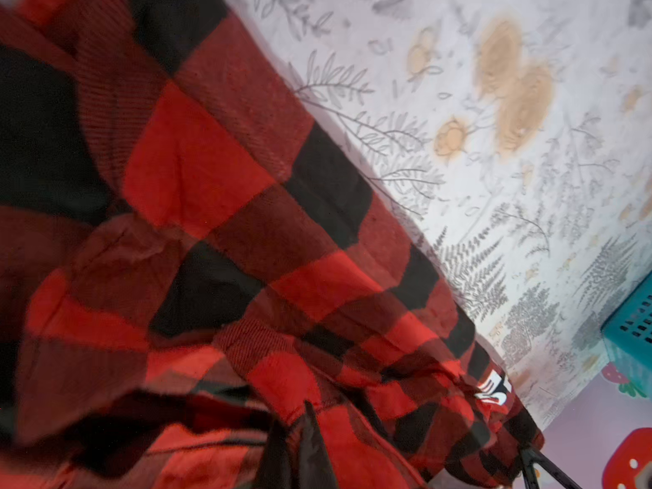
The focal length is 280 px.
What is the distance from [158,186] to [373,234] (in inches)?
3.48

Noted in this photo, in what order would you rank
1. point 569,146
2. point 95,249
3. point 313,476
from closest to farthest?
point 313,476 → point 95,249 → point 569,146

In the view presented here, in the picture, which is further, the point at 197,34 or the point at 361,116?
the point at 361,116

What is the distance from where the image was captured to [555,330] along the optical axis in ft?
1.259

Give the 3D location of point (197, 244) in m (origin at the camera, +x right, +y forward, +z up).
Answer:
(-0.051, 0.106, 0.000)

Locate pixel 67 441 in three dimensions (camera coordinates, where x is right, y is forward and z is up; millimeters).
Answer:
(-91, 89, -65)

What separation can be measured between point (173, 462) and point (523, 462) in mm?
360

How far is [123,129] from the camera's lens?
0.237 ft

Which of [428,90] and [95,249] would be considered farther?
[428,90]

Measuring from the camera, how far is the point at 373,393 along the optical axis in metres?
0.188

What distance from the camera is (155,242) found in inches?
3.62

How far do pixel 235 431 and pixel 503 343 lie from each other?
0.294m

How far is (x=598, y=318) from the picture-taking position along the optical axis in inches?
17.91

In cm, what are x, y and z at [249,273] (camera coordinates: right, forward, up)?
(-3.4, 12.2, -1.2)

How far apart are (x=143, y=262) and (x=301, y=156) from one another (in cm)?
6.5

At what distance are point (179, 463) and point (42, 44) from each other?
0.532ft

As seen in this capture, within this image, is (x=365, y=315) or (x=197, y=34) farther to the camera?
(x=365, y=315)

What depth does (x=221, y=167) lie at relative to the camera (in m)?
0.091

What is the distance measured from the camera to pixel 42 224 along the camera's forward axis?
7.4 centimetres

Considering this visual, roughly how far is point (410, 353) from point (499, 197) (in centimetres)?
11.4

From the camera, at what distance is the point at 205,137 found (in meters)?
0.085

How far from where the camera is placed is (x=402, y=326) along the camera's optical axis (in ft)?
0.555

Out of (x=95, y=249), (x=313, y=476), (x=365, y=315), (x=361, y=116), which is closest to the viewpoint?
(x=313, y=476)
